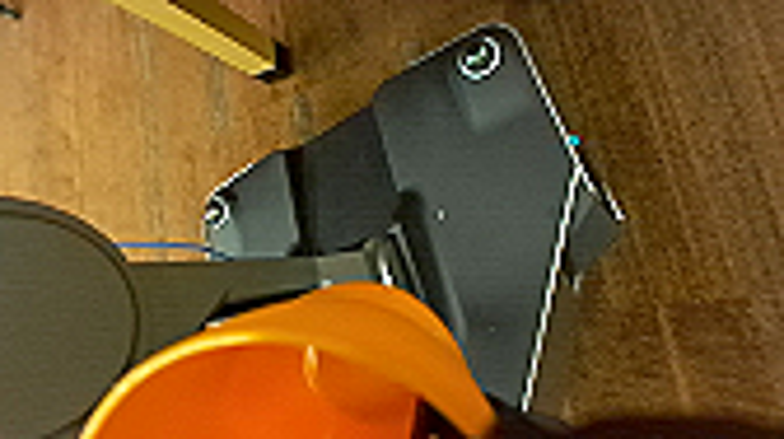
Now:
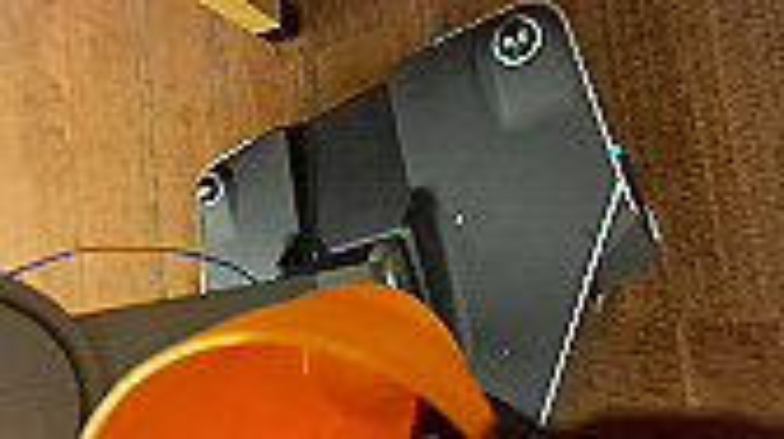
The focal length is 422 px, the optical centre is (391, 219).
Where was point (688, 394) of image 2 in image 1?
[676, 373]
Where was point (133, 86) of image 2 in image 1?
[139, 131]
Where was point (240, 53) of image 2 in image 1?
[239, 95]
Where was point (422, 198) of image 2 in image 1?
[409, 200]
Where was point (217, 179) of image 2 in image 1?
[221, 202]
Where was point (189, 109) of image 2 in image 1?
[192, 148]
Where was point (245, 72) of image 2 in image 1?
[244, 110]
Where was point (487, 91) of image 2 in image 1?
[458, 102]
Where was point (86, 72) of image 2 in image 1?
[94, 122]
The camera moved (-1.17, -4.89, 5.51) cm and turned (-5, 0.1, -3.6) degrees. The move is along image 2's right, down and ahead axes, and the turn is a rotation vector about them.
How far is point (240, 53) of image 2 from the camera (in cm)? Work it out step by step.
Match in image 1: (239, 95)
Lens distortion: small
Corrected for the turn = (239, 95) rotated by (5, -0.1, 3.6) degrees = (243, 44)
Parallax in y = 44 - 53 = -9 px, too small to triangulate
Depth ≈ 107.2 cm
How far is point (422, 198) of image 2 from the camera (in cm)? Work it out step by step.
Match in image 1: (409, 200)
Lens distortion: small
Corrected for the turn = (409, 200) rotated by (5, -0.1, 3.6) degrees = (411, 164)
Parallax in y = 164 - 198 = -34 px
Pixels from centre = 164 - 219 = -55 px
Depth = (focal length × move down - pixels from centre × move ahead) / parallax = (422 × (-4.89) - (-55) × 5.51) / (-34) = (-2063.58 - (-303.05)) / (-34) = -1760.53 / (-34) = 51.8 cm
